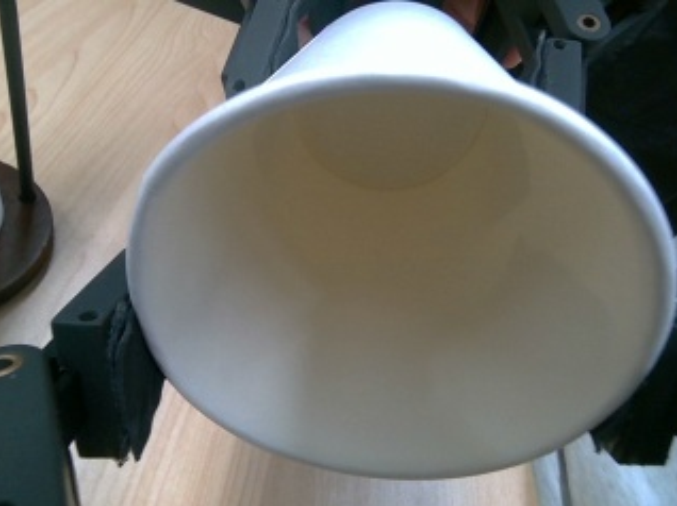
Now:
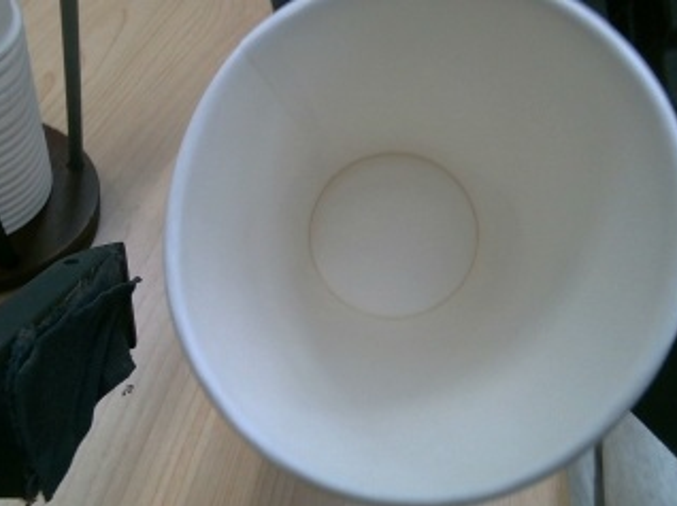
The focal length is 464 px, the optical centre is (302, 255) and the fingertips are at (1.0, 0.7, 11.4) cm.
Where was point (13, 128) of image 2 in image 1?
out of view
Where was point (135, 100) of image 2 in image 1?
[88, 134]
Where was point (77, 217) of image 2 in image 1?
[30, 248]
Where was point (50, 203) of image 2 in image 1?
[0, 235]
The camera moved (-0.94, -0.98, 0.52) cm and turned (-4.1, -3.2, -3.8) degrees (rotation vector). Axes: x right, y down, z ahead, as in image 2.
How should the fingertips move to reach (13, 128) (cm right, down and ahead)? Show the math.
In image 1: out of view, so can't triangulate
Estimated depth: about 17.8 cm
Right of the camera = (x - centre x) * depth / focal length = (13 - 302) * 17.8 / 464 = -11.1 cm
Down from the camera = (y - centre y) * depth / focal length = (128 - 255) * 17.8 / 464 = -4.9 cm
From the fingertips = (right, down, depth) - fingertips = (-11.1, -4.9, 17.8) - (1.0, 0.7, 11.4) = (-12.1, -5.6, 6.4) cm
If I closed now, would that point be between the fingertips? no
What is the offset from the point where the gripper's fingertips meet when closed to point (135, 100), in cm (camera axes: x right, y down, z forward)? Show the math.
In image 1: (88, 134)
Lens distortion: small
Without the rotation = (88, 134) rotated by (4.1, 3.2, 3.8) degrees = (124, 88)
Shift in y = 88 - 100 = -12 px
Pixels from centre = 88 - 255 = -167 px
Depth = (focal length * move down - pixels from centre * move ahead) / shift = (464 * (-0.98) - (-167) * 0.52) / (-12) = (-454.72 - (-86.84)) / (-12) = -367.88 / (-12) = 30.7 cm
Right of the camera: about -11.2 cm
Down from the camera: about -10.3 cm
From the fingertips = (right, down, depth) - fingertips = (-11.2, -10.3, 30.7) - (1.0, 0.7, 11.4) = (-12.2, -11.0, 19.3) cm
If I closed now, would that point be between the fingertips? no
